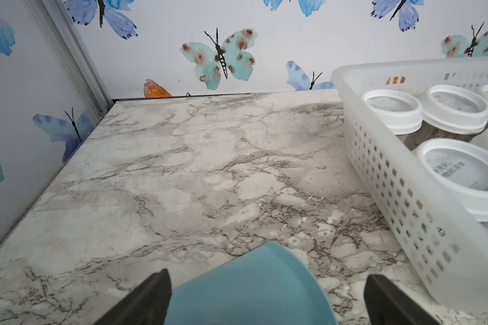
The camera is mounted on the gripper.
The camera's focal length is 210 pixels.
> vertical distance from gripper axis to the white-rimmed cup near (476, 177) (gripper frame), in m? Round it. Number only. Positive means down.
-0.01
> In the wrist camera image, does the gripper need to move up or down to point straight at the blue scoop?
down
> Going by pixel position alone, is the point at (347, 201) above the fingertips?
yes
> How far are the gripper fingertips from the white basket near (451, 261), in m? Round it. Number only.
0.12
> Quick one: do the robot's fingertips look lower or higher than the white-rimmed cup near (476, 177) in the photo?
lower
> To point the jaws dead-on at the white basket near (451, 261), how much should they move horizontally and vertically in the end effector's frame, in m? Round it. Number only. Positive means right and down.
0.12, 0.02
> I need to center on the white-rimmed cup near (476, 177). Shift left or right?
right
